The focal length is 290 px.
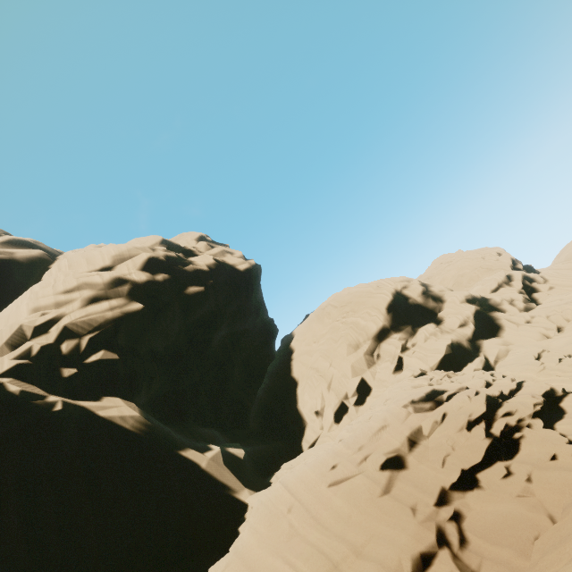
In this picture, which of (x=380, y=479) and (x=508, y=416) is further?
(x=508, y=416)

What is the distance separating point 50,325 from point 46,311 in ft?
6.05

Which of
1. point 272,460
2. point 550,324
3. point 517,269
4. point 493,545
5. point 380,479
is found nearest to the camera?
point 493,545

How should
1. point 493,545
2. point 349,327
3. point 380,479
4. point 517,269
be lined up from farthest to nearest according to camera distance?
1. point 517,269
2. point 349,327
3. point 380,479
4. point 493,545

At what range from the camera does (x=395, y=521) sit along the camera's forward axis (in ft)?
29.6

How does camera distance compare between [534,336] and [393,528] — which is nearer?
[393,528]

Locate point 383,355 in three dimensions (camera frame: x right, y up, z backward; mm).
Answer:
(7004, -4957, -20469)

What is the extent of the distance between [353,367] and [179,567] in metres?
13.8

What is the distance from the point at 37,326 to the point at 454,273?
50404 mm

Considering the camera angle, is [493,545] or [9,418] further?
[9,418]

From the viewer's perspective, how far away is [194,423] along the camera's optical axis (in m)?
21.5

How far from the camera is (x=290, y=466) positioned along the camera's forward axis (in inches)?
642

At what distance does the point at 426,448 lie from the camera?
11.9 metres

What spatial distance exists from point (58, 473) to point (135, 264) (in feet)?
61.5

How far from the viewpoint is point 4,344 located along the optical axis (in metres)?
18.0

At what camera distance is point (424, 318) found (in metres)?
25.0

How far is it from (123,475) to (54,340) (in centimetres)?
1036

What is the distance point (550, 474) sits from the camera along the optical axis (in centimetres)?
966

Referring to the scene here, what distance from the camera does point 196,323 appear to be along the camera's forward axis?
27.6 metres

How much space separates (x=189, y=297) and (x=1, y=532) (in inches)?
734

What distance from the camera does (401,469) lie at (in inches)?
432

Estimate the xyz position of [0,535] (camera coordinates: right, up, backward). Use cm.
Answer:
(-1166, -1020, -1168)

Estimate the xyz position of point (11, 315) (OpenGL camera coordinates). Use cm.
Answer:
(-2164, -229, -2252)
